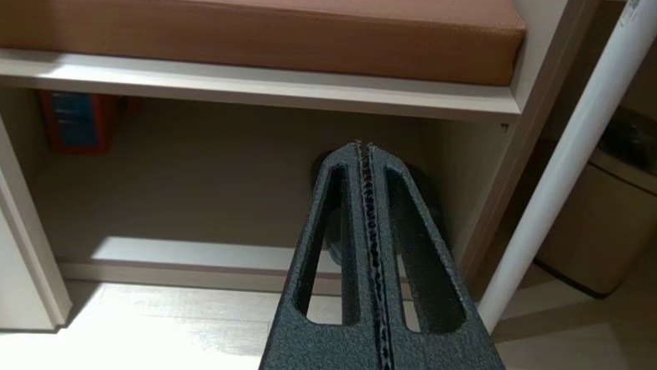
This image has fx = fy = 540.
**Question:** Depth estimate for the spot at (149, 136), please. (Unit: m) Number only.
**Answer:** 1.120

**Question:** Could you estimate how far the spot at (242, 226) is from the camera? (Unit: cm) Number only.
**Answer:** 98.9

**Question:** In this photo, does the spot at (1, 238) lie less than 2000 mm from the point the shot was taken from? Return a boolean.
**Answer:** true

